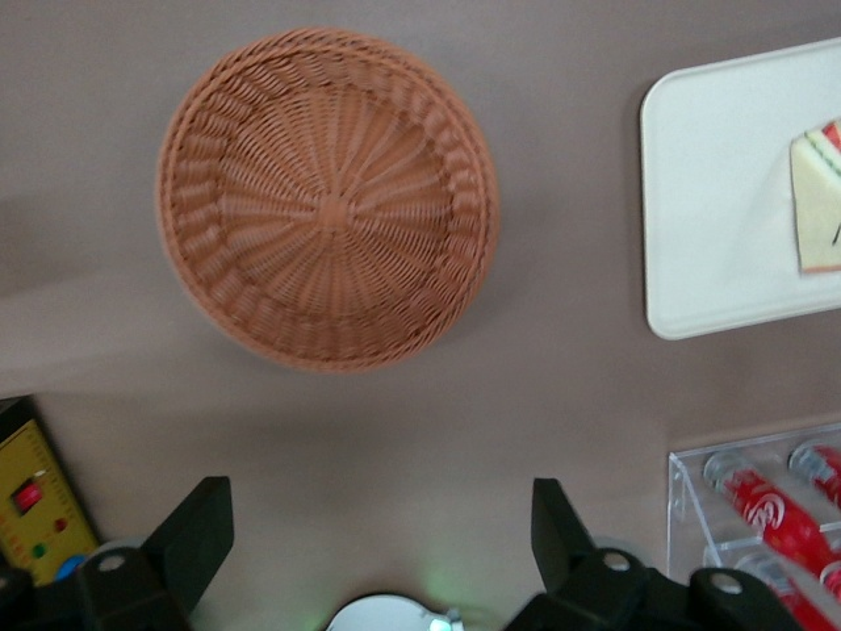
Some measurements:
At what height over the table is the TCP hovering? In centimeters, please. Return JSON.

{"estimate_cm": 36.7}

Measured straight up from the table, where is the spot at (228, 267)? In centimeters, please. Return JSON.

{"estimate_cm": 2.1}

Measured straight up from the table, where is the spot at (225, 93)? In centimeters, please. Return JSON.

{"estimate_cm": 4.4}

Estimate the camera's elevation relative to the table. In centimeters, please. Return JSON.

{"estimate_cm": 50.0}

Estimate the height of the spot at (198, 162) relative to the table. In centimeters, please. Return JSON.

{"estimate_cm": 3.2}

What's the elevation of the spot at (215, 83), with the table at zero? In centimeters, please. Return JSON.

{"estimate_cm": 5.4}

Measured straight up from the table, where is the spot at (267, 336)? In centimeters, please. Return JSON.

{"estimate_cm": 4.4}

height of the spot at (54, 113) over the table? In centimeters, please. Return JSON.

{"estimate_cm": 0.0}

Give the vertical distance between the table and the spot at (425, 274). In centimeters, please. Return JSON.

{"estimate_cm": 1.8}

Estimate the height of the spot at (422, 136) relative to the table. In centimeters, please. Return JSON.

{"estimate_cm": 1.6}

